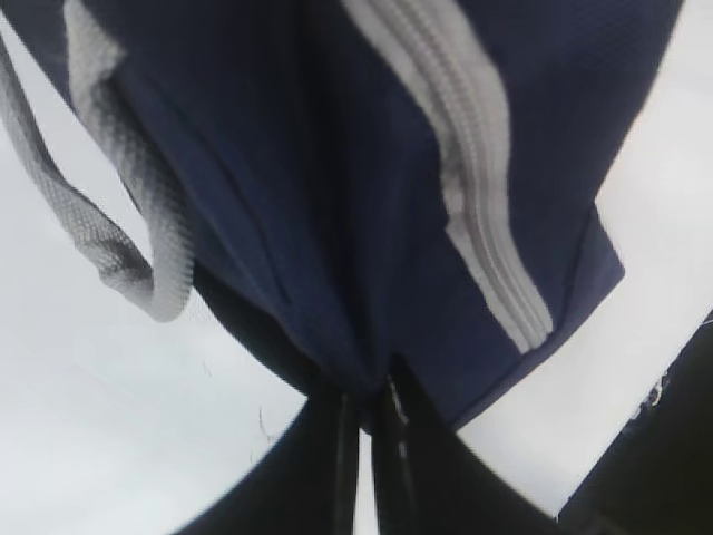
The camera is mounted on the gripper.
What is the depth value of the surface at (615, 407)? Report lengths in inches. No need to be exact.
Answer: 12
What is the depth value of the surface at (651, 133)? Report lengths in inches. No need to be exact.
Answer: 12
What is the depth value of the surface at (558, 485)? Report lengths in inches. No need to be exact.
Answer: 12
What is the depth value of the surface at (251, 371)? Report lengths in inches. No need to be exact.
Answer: 13
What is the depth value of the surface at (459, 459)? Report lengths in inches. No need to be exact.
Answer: 3
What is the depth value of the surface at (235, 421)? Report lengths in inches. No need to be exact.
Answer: 13
